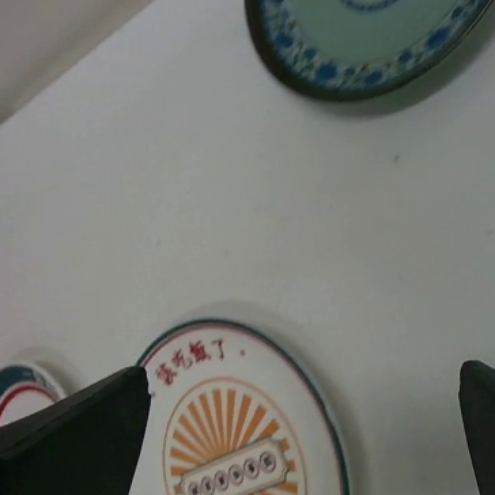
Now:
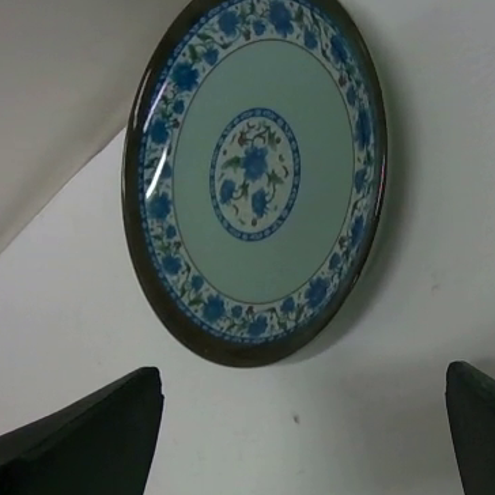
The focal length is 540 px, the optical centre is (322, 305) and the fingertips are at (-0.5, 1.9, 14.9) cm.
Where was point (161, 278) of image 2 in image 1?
[274, 51]
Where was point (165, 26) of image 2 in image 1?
out of view
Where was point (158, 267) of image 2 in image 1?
[271, 43]
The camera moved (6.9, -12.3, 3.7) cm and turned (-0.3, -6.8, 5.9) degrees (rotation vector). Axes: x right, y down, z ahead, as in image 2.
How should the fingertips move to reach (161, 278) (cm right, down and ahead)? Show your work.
Match in image 1: (274, 51)
Lens distortion: small
Without the rotation = (274, 51) rotated by (0.3, 6.8, -5.9) degrees = (312, 52)
Parallax in y = 52 − 278 = -226 px
Pixels from centre = 52 − 305 = -253 px
Depth = (focal length × move down − pixels from centre × move ahead) / parallax = (540 × (-12.3) − (-253) × 3.7) / (-226) = (-6642 − (-936.1)) / (-226) = -5705.9 / (-226) = 25.2 cm
Right of the camera = (x − centre x) × depth / focal length = (161 − 322) × 25.2 / 540 = -7.5 cm
Down from the camera = (y − centre y) × depth / focal length = (278 − 305) × 25.2 / 540 = -1.3 cm
Offset = (right, down, depth) − fingertips = (-7.5, -1.3, 25.2) − (-0.5, 1.9, 14.9) = (-7.0, -3.2, 10.3) cm
Between the fingers? no
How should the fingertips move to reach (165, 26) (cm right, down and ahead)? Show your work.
Match in image 1: out of view, so can't triangulate
Depth by eye ≈ 23.6 cm
Right of the camera ≈ -7.0 cm
Down from the camera ≈ -12.4 cm
Offset = (right, down, depth) − fingertips = (-7.0, -12.4, 23.6) − (-0.5, 1.9, 14.9) = (-6.5, -14.3, 8.7) cm
Between the fingers? no
